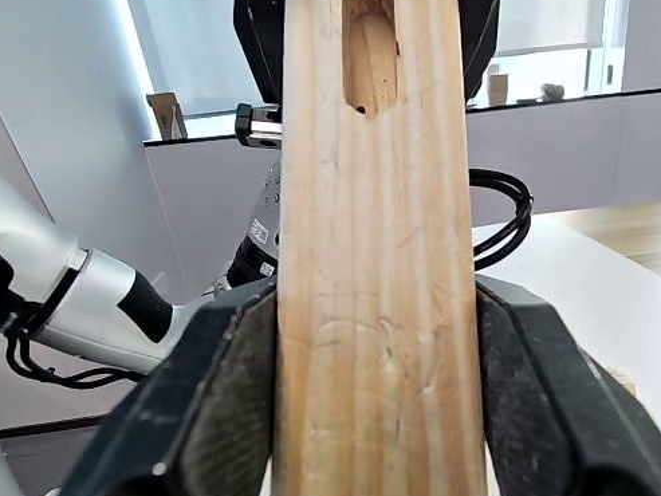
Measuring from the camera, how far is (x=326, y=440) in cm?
7.4

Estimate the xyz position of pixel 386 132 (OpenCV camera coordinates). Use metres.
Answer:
(0.013, -0.026, 0.092)

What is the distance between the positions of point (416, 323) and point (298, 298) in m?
0.024

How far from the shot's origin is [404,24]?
0.097 m

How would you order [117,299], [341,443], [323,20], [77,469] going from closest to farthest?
[77,469], [341,443], [323,20], [117,299]

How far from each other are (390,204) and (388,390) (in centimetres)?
3.9

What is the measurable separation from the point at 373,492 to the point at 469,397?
0.97 inches

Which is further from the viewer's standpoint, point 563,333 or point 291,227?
point 291,227

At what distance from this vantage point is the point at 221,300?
0.078 m

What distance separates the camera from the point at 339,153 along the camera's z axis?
0.092 metres

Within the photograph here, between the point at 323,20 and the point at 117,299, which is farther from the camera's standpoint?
the point at 117,299

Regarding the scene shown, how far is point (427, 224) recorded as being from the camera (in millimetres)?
84

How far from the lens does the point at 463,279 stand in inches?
3.12

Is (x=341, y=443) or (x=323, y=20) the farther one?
(x=323, y=20)

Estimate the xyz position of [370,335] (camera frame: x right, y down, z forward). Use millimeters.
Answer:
(8, 17, 79)

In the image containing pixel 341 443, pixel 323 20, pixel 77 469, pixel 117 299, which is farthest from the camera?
pixel 117 299

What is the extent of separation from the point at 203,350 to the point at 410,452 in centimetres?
4.1

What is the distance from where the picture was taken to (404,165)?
0.293ft

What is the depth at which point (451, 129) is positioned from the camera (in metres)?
0.090

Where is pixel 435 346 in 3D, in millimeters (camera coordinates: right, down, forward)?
(20, 19, 76)

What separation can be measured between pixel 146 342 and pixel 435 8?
1.093 feet

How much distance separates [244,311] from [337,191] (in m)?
0.034

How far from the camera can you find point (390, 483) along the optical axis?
71 mm
